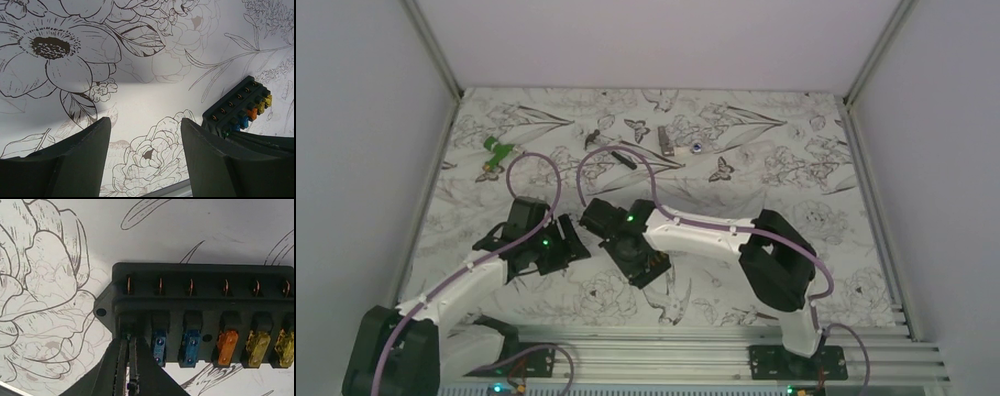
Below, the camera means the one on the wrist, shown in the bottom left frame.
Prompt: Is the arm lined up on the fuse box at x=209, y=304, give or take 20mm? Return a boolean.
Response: False

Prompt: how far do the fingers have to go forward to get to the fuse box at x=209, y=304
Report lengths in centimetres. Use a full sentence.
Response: The fuse box at x=209, y=304 lies ahead of the gripper tips, along the gripper axis, by 1.4cm.

